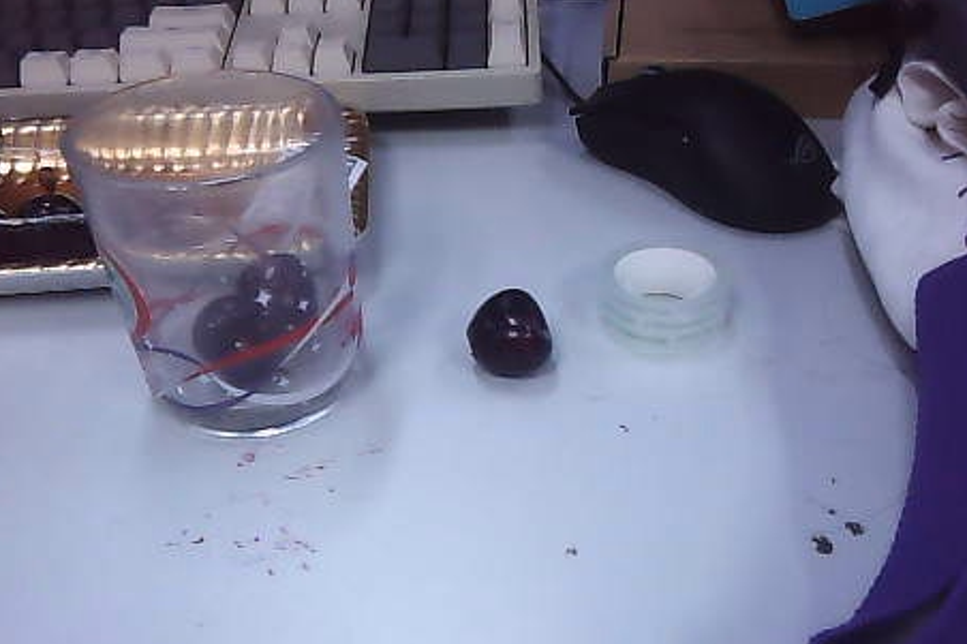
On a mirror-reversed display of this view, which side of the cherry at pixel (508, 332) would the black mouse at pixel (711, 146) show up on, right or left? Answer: left
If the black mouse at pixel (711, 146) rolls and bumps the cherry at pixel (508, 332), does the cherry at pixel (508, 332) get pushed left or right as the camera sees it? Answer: left
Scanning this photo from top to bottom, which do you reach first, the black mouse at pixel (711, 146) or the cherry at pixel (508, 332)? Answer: the black mouse
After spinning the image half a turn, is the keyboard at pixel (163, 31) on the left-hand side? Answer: no
